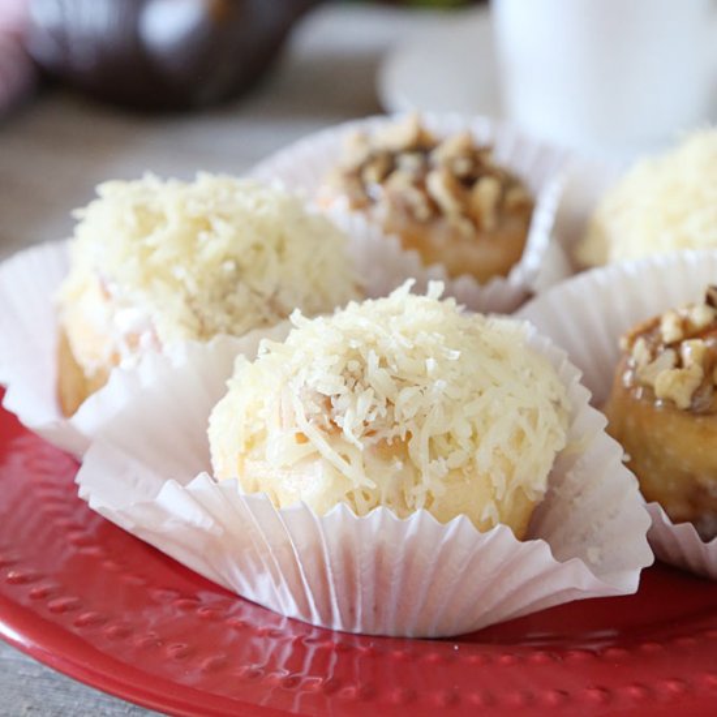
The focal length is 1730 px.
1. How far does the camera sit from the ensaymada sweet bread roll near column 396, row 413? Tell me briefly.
Close to 11.8 inches.
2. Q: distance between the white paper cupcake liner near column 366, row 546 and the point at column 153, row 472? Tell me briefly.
Roughly 2.1 inches.
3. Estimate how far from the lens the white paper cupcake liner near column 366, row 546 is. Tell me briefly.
The camera is 11.8 inches from the white paper cupcake liner near column 366, row 546.
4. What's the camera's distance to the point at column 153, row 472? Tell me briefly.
I'd estimate 13.1 inches.
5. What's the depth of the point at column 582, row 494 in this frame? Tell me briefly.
Depth: 12.9 inches.
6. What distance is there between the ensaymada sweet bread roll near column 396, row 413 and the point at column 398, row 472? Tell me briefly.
Somewhere around 0.4 inches.
